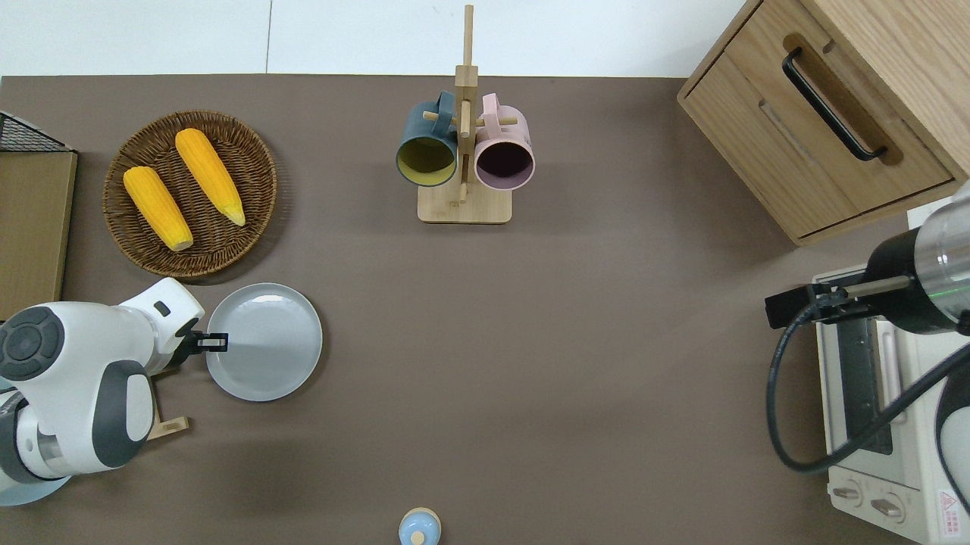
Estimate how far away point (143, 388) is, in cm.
56.4
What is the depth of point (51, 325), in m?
0.489
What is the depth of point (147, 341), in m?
0.603
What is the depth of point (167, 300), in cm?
63.9
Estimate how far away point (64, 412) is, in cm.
49.7
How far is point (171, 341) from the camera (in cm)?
63.5
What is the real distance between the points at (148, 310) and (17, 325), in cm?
14.6
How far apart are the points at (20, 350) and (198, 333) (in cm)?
28.5
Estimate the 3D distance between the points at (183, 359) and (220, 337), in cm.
5.9
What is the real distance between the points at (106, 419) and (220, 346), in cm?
23.7
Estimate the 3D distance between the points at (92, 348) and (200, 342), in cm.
21.9
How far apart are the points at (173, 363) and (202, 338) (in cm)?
6.5
